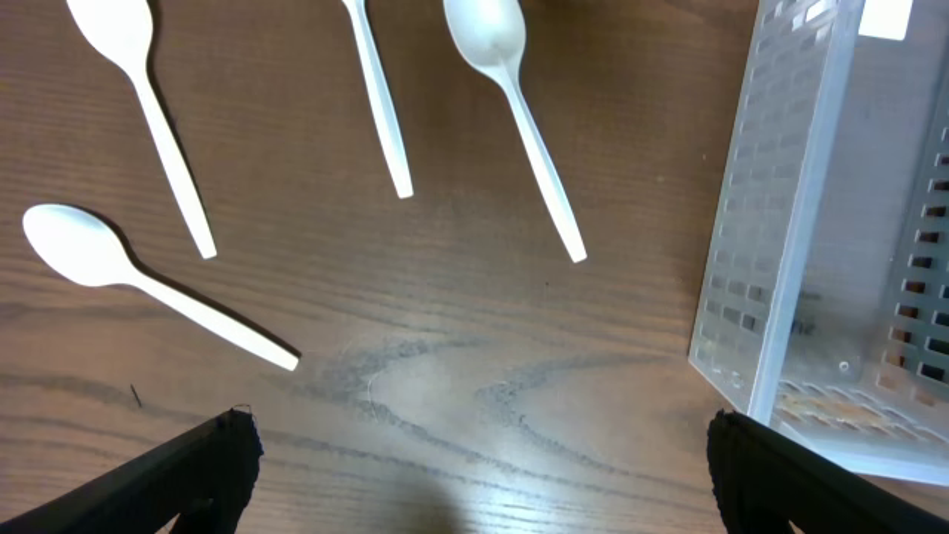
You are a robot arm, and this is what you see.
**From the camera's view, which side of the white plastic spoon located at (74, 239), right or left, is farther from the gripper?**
left

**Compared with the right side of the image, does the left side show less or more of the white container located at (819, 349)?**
less

